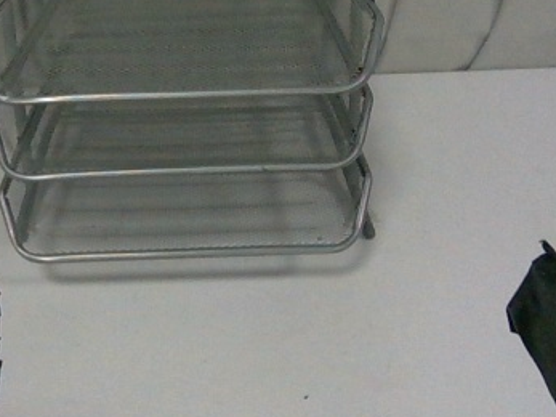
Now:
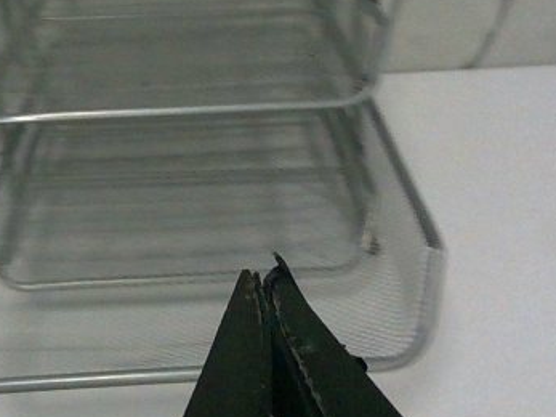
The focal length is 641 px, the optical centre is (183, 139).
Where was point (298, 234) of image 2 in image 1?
[298, 216]
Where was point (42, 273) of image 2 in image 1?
[56, 251]
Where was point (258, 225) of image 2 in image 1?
[260, 210]
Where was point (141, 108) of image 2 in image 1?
[155, 91]
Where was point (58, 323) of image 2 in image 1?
[72, 295]
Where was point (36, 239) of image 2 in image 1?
[50, 220]
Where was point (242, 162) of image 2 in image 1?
[246, 153]
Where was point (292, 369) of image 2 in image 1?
on the gripper
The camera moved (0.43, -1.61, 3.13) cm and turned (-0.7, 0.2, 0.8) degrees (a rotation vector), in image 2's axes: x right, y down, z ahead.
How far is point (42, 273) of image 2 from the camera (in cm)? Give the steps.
Same point in image 1: (56, 251)
Lens distortion: small
Without the rotation = (56, 251) rotated by (0.7, -0.2, -0.8) degrees = (55, 245)
Disparity in y = 245 − 273 = -28 px
Pixels from centre = 245 − 139 = 106 px
Depth = (focal length × move down − pixels from centre × move ahead) / disparity = (641 × (-1.61) − 106 × 3.13) / (-28) = (-1032.01 − 331.78) / (-28) = -1363.79 / (-28) = 48.7 cm
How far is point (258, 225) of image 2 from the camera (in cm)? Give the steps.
Same point in image 1: (260, 210)
Lens distortion: small
Without the rotation = (260, 210) rotated by (0.7, -0.2, -0.8) degrees = (259, 201)
Disparity in y = 201 − 225 = -24 px
Pixels from centre = 201 − 139 = 62 px
Depth = (focal length × move down − pixels from centre × move ahead) / disparity = (641 × (-1.61) − 62 × 3.13) / (-24) = (-1032.01 − 194.06) / (-24) = -1226.07 / (-24) = 51.1 cm
